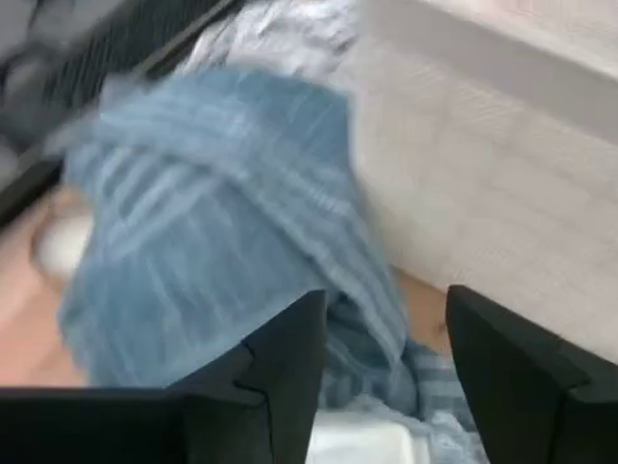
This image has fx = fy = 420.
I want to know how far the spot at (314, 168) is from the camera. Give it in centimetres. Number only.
24.5

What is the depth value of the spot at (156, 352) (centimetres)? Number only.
18.2

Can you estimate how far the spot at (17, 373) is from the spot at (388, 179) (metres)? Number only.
0.267

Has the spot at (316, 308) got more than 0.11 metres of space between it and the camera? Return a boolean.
False

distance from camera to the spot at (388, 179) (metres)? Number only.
0.232

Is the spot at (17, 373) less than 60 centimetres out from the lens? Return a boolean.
True

